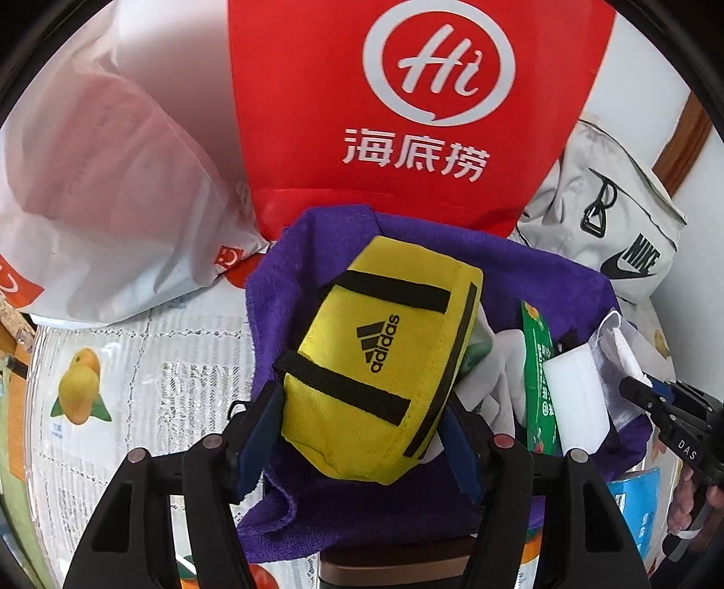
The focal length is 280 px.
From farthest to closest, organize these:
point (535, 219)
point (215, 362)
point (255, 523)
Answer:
point (535, 219), point (215, 362), point (255, 523)

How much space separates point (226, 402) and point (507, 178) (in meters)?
0.25

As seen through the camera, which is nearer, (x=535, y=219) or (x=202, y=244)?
(x=202, y=244)

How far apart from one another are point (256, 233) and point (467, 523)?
250mm

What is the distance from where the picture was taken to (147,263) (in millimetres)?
132

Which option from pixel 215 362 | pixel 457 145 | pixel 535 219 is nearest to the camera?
pixel 457 145

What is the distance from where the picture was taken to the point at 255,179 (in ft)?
0.55

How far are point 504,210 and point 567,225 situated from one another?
9.3 centimetres

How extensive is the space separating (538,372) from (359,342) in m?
0.15

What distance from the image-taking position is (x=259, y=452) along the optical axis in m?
0.08

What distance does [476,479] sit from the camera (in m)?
0.06

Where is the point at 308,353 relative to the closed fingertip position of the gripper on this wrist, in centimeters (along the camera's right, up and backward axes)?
(-2.1, 1.8, 1.4)

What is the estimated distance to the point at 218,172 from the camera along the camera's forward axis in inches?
6.48

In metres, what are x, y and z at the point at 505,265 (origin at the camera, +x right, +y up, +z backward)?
(0.130, 0.043, -0.217)

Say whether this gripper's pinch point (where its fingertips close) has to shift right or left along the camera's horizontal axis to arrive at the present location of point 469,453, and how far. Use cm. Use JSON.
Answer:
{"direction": "right", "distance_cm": 3.4}

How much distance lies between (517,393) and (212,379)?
20.5 cm

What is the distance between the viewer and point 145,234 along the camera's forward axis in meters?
0.12

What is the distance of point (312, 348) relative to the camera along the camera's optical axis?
0.12 m

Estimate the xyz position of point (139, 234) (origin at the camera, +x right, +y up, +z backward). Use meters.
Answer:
(-0.120, 0.045, -0.114)

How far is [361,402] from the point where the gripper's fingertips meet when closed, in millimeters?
30

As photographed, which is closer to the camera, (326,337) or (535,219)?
(326,337)

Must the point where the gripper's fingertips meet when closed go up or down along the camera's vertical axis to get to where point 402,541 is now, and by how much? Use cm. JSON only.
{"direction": "down", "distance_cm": 6.8}

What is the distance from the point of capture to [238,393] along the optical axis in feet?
0.52

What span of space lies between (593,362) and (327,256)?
0.734ft

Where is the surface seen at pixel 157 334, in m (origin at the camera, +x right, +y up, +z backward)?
(-0.148, -0.015, -0.167)

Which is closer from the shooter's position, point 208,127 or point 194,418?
point 194,418

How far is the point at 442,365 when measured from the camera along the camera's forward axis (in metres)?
0.10
